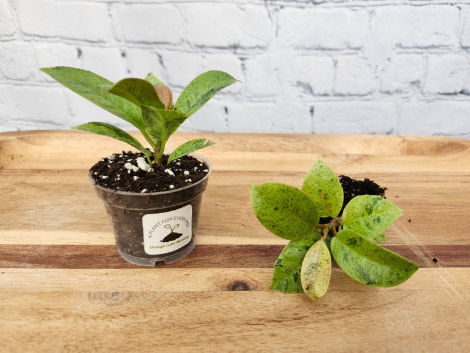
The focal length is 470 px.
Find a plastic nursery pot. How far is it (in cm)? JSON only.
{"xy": [155, 220], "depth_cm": 27.8}
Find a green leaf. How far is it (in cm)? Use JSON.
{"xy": [93, 92], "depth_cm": 26.2}
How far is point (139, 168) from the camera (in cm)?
28.9
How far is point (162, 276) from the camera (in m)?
0.285
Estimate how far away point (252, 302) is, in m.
0.265
